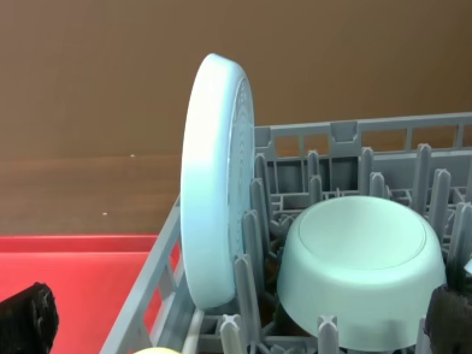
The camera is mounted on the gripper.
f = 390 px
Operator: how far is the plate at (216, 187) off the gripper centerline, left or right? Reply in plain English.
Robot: My estimate is 1.4 centimetres left.
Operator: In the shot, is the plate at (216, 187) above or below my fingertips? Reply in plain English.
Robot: The plate at (216, 187) appears above the fingertips in the shot.
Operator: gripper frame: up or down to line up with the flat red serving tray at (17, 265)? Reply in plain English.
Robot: Shift down.
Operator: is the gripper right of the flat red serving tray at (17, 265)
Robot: Yes
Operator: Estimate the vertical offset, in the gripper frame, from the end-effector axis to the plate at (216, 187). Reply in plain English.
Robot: The gripper should go 2.5 centimetres down.
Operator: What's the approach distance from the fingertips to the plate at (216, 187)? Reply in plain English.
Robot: 10.7 centimetres forward.
